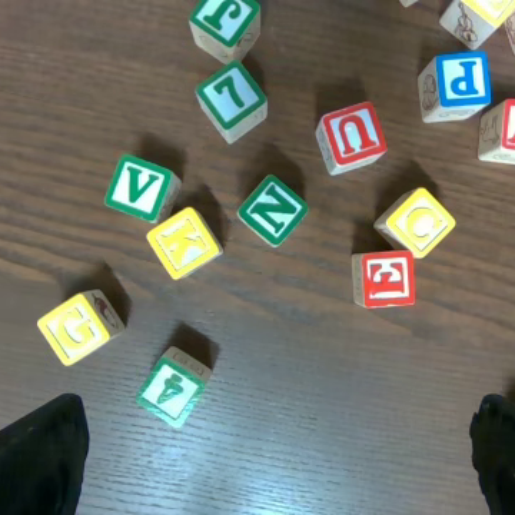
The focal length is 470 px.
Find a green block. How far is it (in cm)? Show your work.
Location: (275, 208)
Opposite edges: (251, 193), (293, 228)
Apparent size = sqrt((293 - 251)^2 + (228 - 193)^2) = 55 px
Physical size: about 3.0 cm
Depth = focal length * physical size / apparent size = 470 * 3.0 / 55 = 25.6 cm
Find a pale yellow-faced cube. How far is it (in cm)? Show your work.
Location: (182, 241)
Opposite edges: (168, 219), (199, 267)
Apparent size = sqrt((199 - 168)^2 + (267 - 219)^2) = 57 px
Physical size: about 3.1 cm
Depth = focal length * physical size / apparent size = 470 * 3.1 / 57 = 25.6 cm
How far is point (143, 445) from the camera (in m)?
0.284
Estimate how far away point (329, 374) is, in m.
0.288
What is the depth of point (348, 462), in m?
0.288
